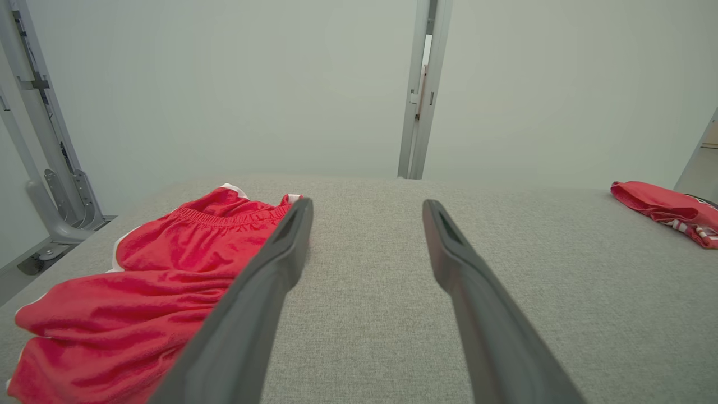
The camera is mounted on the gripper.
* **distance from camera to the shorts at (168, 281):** 225mm.
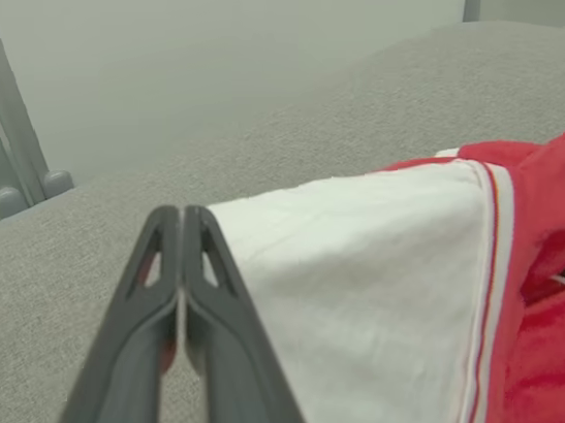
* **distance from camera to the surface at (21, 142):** 615mm.
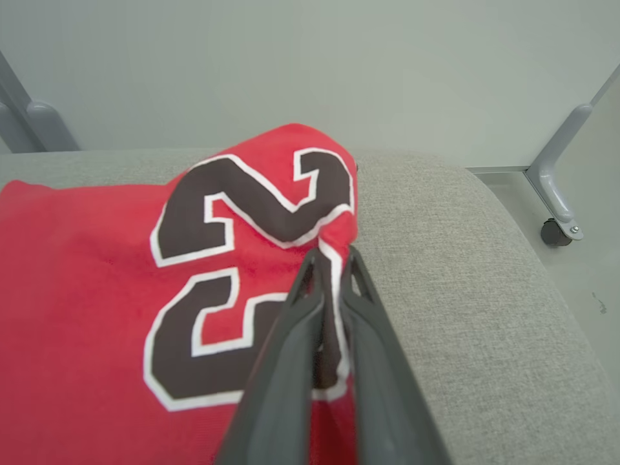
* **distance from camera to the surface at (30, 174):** 226mm.
